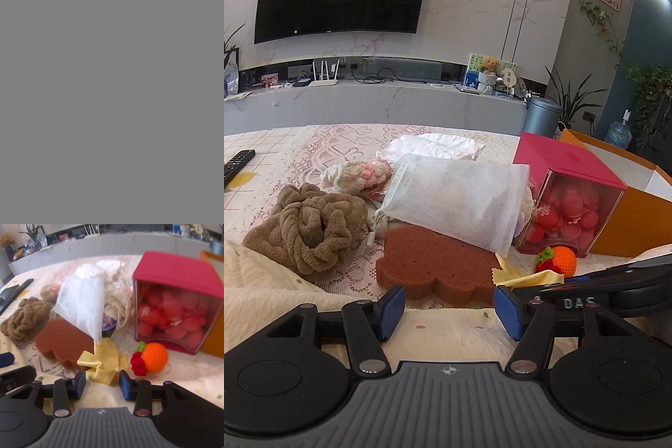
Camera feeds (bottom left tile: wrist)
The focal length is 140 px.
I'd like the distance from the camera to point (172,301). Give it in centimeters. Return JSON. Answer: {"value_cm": 15.2}
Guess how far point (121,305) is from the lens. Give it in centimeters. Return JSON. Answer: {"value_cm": 17.7}
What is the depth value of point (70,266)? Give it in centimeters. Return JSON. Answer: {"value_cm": 48.1}
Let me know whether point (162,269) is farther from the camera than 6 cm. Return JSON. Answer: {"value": true}
